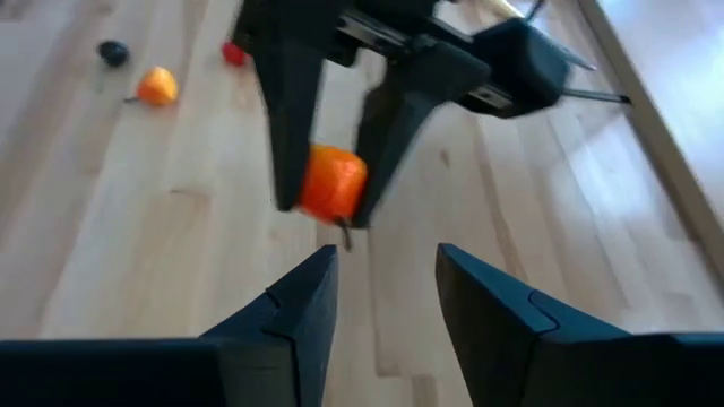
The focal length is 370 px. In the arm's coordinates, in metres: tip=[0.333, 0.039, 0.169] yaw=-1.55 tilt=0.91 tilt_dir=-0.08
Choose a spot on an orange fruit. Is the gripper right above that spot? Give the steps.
Orange fruit: pixel (335, 179)
Where the gripper would land: (341, 357)
Gap right in the image ≈ -0.018 m
Gap up in the image ≈ 0.032 m
Image right, in the arm's axes = (cos(yaw), sin(yaw)) = (cos(-1.55), sin(-1.55)) = (0.021, -1.000)
Image up, in the arm's axes = (-sin(yaw), cos(yaw)) = (1.000, 0.021)
Move = gap right × image right + gap up × image up = -0.018 × (0.021, -1.000) + 0.032 × (1.000, 0.021) = (0.032, 0.019) m
Target = tip + move = (0.333, 0.039) + (0.032, 0.019) = (0.365, 0.058) m
Length of the move = √(0.032² + 0.019²) = 0.037 m
Lined up (within 0.02 m)? 0.037 ≥ 0.02, so no
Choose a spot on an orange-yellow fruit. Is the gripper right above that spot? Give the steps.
Orange-yellow fruit: pixel (156, 92)
Where the gripper would land: (341, 357)
Gap right in the image ≈ -0.174 m
Gap up in the image ≈ 0.212 m
Image right, in the arm's axes = (cos(yaw), sin(yaw)) = (cos(-1.55), sin(-1.55)) = (0.021, -1.000)
Image up, in the arm's axes = (-sin(yaw), cos(yaw)) = (1.000, 0.021)
Move = gap right × image right + gap up × image up = -0.174 × (0.021, -1.000) + 0.212 × (1.000, 0.021) = (0.208, 0.178) m
Target = tip + move = (0.333, 0.039) + (0.208, 0.178) = (0.541, 0.217) m
Length of the move = √(0.208² + 0.178²) = 0.274 m
Lined up (within 0.02 m)? 0.274 ≥ 0.02, so no
